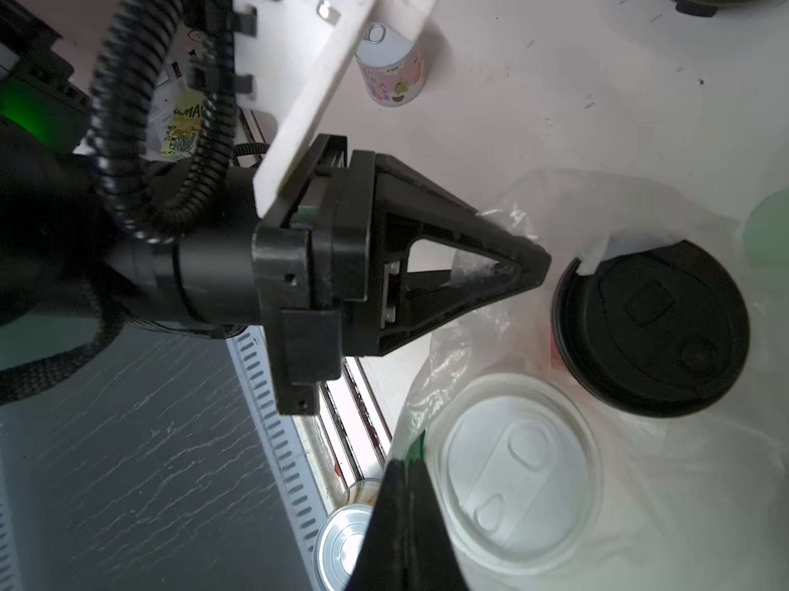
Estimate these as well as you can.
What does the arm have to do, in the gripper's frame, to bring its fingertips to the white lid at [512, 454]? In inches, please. right 2.0 in, down 2.4 in, forward 2.2 in
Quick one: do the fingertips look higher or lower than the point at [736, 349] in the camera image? lower
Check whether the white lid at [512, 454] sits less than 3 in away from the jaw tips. no
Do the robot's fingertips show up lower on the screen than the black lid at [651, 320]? yes
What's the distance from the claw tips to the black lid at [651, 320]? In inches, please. approx. 5.5 in
